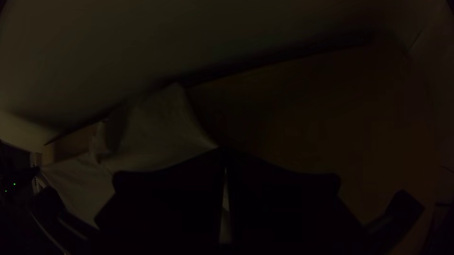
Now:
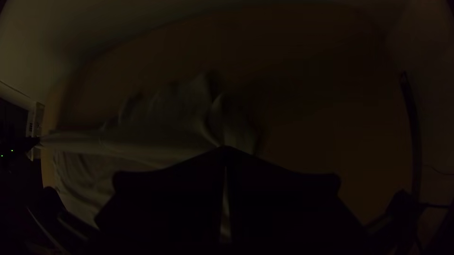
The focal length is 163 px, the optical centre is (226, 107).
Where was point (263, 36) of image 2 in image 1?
[294, 137]
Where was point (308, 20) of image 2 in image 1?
[355, 86]
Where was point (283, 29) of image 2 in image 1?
[324, 115]
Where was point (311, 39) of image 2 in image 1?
[362, 129]
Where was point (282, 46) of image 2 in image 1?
[322, 155]
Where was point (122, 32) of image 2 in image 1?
[90, 106]
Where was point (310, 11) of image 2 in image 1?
[356, 66]
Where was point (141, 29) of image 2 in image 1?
[111, 102]
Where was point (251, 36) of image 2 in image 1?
[274, 139]
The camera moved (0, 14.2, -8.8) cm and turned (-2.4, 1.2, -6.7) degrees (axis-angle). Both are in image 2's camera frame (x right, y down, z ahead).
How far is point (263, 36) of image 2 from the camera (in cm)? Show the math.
Match in image 1: (294, 137)
Lens distortion: too large to triangulate
Estimated depth ~ 23.4 cm
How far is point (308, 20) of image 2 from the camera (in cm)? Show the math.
Match in image 1: (355, 86)
Lens distortion: too large to triangulate
Estimated depth ~ 22.9 cm
